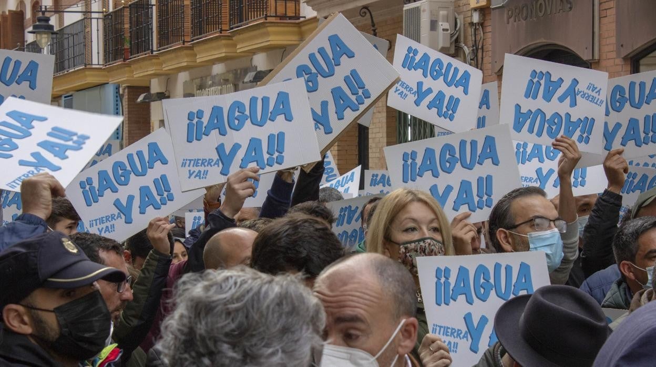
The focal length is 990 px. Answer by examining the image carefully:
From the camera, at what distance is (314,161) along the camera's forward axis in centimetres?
520

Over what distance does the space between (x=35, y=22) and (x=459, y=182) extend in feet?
117

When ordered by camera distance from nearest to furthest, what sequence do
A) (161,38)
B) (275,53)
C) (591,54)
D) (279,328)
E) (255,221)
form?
(279,328)
(255,221)
(591,54)
(275,53)
(161,38)

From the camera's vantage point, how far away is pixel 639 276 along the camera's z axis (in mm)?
4430

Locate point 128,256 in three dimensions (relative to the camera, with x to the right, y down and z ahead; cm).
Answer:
(-126, 46, 622)

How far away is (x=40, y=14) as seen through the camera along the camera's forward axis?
37.2 meters

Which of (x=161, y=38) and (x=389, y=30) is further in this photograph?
(x=161, y=38)

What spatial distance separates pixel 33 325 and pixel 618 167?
3.66 m

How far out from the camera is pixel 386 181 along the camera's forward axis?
873 centimetres

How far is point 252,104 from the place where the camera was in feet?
17.8

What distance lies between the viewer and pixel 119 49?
29500 mm

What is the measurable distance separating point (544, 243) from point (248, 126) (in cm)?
177

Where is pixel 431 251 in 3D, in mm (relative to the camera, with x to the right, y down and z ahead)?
(421, 275, 4023)

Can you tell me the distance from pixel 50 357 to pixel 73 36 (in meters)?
32.1

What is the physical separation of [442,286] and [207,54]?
60.1 feet

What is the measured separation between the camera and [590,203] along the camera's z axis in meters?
6.40

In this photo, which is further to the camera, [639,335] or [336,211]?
[336,211]

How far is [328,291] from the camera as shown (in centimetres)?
270

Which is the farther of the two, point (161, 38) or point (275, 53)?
point (161, 38)

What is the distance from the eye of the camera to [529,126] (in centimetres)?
624

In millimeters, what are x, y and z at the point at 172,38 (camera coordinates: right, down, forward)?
(-3916, -3638, 24812)

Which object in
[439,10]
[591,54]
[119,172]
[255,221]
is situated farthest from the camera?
[439,10]

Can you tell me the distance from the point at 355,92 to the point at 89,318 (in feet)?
9.12
